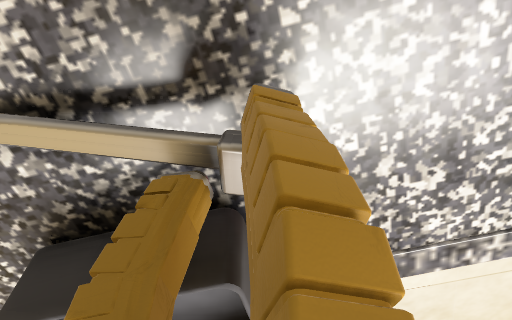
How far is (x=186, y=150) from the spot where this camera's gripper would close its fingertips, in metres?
0.028

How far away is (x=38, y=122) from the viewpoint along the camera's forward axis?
15.7 centimetres

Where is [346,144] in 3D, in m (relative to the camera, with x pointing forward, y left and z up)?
(0.193, -0.048, 0.008)

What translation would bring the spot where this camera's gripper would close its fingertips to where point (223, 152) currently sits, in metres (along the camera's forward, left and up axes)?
(-0.008, 0.008, 0.010)

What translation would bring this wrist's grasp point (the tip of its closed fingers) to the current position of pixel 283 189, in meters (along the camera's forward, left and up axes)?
(-0.082, -0.008, 0.002)

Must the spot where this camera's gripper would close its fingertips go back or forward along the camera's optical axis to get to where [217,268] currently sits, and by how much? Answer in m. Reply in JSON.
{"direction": "forward", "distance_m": 0.027}

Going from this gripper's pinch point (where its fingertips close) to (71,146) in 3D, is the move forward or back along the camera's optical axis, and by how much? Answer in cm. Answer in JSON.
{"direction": "forward", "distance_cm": 1.9}

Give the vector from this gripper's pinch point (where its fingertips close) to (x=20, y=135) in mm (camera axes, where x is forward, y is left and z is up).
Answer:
(21, 102, 18)

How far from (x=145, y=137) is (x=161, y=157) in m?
0.011

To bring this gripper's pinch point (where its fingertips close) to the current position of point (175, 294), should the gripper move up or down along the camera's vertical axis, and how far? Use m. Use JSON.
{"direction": "down", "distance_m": 0.034}

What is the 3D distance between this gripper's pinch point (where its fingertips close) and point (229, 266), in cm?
5.2

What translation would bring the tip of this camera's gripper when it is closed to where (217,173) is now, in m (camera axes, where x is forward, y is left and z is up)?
(0.059, 0.018, 0.000)

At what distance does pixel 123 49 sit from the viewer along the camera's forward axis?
16.0 cm

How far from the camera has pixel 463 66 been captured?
17.1 cm

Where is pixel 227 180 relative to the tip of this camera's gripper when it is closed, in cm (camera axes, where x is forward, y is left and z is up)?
(0.0, 0.7, -0.1)

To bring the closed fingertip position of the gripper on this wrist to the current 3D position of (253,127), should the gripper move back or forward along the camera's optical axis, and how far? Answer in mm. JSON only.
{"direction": "back", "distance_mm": 44}

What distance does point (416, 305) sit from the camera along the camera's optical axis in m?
1.828

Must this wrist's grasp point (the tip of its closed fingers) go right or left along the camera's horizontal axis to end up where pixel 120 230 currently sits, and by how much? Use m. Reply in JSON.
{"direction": "left", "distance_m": 0.041}

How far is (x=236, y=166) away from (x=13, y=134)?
10.6 centimetres
